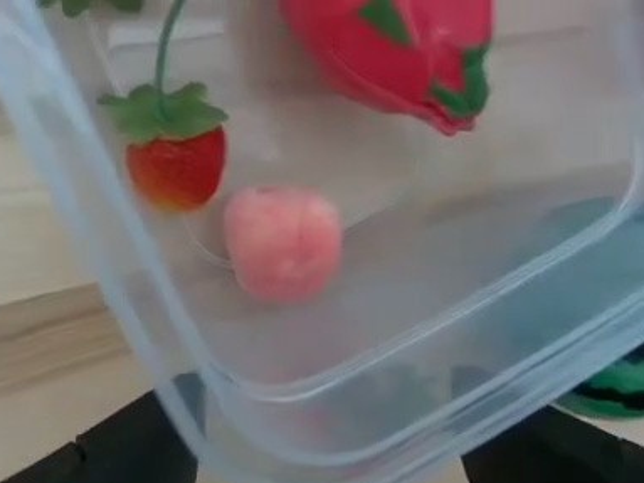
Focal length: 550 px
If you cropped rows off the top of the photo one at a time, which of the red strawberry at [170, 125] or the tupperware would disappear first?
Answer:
the red strawberry
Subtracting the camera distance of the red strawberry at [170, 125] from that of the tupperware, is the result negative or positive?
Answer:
positive
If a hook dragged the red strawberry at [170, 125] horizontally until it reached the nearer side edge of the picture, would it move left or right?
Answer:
left
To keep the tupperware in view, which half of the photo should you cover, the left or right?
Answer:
left
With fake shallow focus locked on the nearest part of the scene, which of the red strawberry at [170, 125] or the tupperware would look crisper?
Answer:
the red strawberry
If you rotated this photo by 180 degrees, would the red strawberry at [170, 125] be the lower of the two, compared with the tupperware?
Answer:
yes
